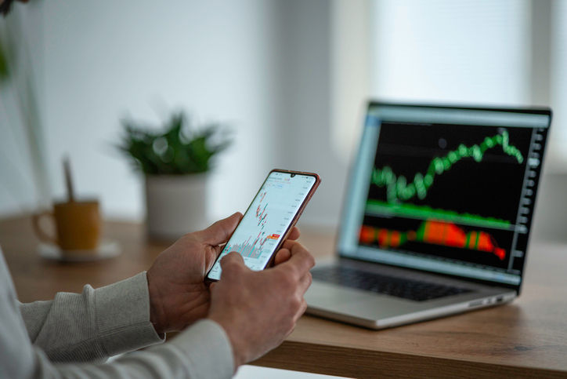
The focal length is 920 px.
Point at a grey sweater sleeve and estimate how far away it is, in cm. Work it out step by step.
Location: (93, 321)
Endpoints: (27, 332), (148, 313)
Size in the image = sqrt((148 - 27)^2 + (332 - 313)^2) = 122 px
Real size: about 14.7 cm
Depth = focal length * real size / size in the image = 920 * 14.7 / 122 = 110.9 cm
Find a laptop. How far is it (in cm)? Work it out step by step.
Location: (432, 215)
Endpoints: (343, 321), (521, 109)
Size in the image = sqrt((521 - 343)^2 + (321 - 109)^2) = 277 px
Real size: about 40.4 cm
Depth = focal length * real size / size in the image = 920 * 40.4 / 277 = 134.2 cm
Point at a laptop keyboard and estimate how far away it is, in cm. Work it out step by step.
Location: (384, 283)
Endpoints: (311, 272), (469, 291)
Size in the image = sqrt((469 - 311)^2 + (291 - 272)^2) = 159 px
Real size: about 22.7 cm
Depth = focal length * real size / size in the image = 920 * 22.7 / 159 = 131.3 cm
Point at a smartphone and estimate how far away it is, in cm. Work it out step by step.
Location: (269, 219)
Endpoints: (215, 281), (305, 173)
Size in the image = sqrt((305 - 215)^2 + (281 - 173)^2) = 141 px
Real size: about 17.6 cm
Depth = focal length * real size / size in the image = 920 * 17.6 / 141 = 114.8 cm
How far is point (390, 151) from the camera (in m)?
1.456
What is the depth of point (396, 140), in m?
1.453
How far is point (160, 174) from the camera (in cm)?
162.9
